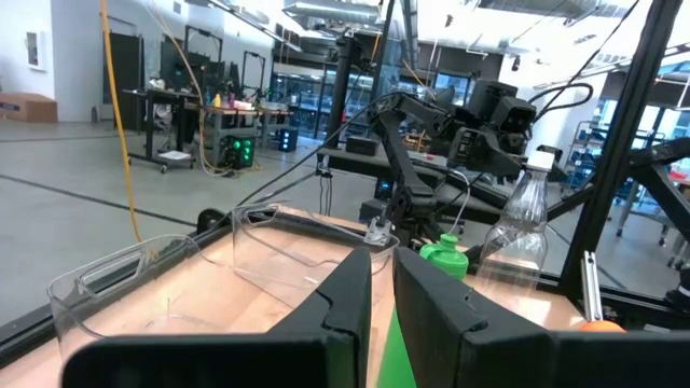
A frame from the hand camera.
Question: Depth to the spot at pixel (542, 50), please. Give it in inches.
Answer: 183

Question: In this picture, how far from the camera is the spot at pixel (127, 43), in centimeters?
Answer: 434

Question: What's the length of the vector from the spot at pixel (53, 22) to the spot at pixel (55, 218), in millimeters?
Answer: 3843

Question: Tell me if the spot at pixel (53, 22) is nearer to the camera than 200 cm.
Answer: no

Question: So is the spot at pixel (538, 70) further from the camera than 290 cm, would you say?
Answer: yes

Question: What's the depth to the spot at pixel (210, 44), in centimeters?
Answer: 483

